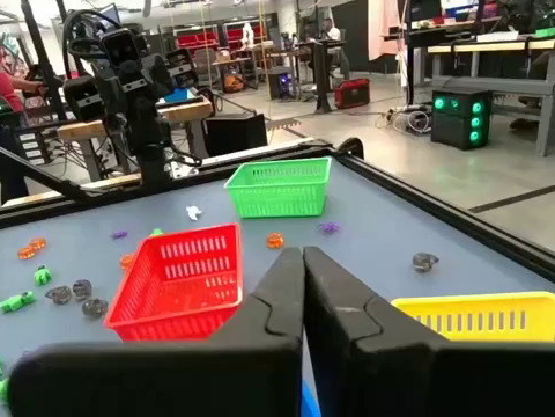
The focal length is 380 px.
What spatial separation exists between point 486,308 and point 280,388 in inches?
10.19

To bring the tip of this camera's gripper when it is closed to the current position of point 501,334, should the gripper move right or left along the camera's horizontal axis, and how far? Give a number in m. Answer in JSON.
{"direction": "right", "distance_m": 0.143}

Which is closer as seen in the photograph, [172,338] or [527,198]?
[172,338]

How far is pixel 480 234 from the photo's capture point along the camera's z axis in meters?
0.425

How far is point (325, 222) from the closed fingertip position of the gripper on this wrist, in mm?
400

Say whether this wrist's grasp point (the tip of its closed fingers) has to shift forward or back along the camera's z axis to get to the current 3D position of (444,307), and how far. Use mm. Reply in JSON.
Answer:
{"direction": "forward", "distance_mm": 137}

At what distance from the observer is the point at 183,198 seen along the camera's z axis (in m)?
0.657

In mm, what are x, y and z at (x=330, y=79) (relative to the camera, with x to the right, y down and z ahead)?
(589, -1454, 4235)

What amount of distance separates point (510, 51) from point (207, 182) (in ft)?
8.868

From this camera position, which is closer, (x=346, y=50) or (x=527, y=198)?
(x=527, y=198)

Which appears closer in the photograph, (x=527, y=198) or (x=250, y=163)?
(x=250, y=163)

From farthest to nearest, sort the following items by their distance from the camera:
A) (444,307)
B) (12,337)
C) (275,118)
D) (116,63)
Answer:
1. (275,118)
2. (116,63)
3. (12,337)
4. (444,307)

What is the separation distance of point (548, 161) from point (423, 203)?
2.501 metres

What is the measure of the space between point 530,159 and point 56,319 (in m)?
2.903

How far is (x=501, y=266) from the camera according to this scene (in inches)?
14.67

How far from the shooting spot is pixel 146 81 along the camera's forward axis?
0.539 meters

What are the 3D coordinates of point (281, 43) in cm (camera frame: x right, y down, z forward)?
(4.2, -185.6, 420.4)

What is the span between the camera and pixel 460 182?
2352mm

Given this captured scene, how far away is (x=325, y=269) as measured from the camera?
89 millimetres

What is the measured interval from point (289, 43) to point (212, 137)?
231.3 cm

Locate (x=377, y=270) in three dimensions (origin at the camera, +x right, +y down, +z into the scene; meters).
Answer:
(0.104, 0.064, 0.395)

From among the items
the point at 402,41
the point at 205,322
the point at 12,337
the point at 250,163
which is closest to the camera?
the point at 205,322

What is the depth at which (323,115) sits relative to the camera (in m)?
4.489

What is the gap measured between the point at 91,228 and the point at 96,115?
18.3cm

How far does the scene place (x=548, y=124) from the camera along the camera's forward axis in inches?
99.17

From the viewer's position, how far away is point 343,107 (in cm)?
438.8

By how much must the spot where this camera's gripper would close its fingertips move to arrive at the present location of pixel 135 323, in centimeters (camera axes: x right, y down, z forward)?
(-12.1, 7.5, 18.8)
